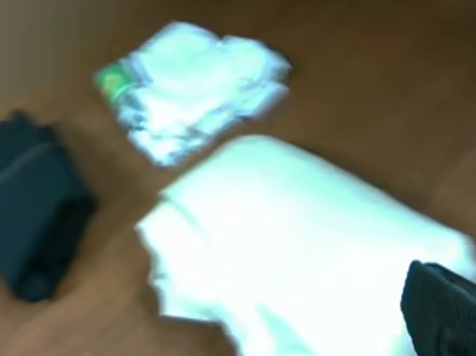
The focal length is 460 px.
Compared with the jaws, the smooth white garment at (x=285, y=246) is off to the right.
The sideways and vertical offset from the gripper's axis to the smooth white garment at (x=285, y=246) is 5.5 centimetres to the right and 12.2 centimetres down.
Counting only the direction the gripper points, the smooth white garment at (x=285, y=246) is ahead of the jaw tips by 15.2 centimetres.
